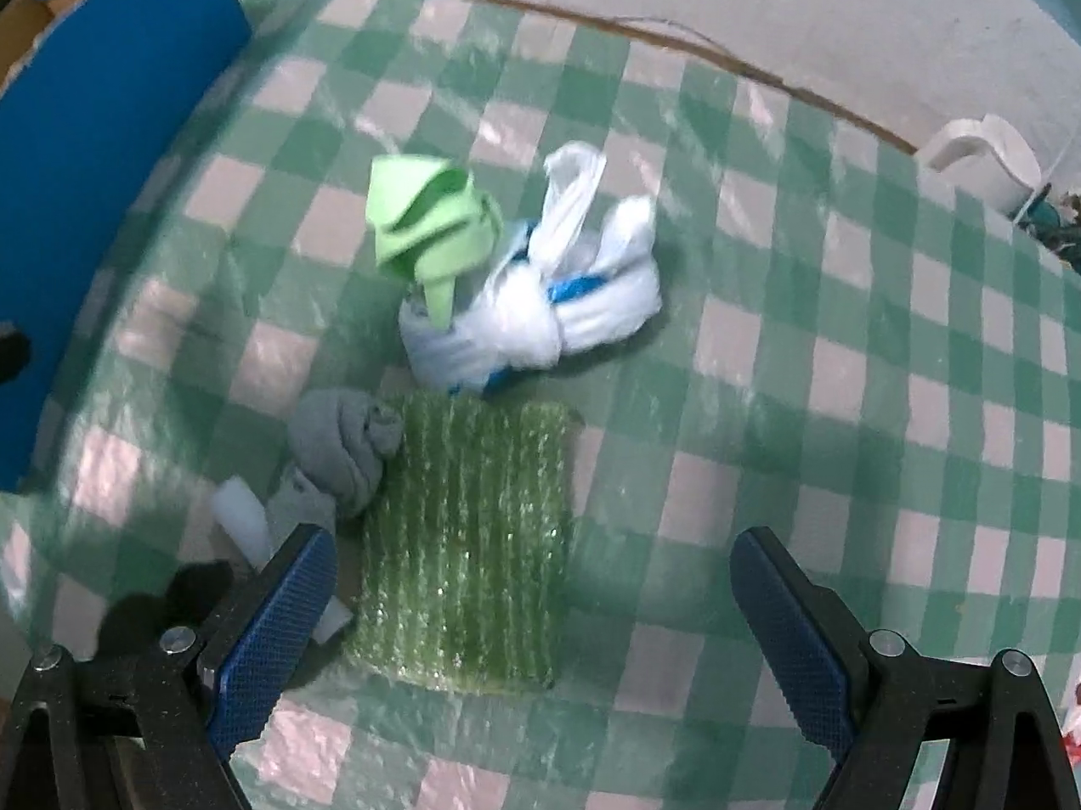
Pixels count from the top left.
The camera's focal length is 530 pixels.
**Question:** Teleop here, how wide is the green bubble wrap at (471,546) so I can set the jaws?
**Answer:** 7.4 cm

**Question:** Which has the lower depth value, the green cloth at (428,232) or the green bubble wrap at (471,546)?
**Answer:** That would be the green cloth.

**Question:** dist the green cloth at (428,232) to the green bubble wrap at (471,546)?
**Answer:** approx 10.4 cm

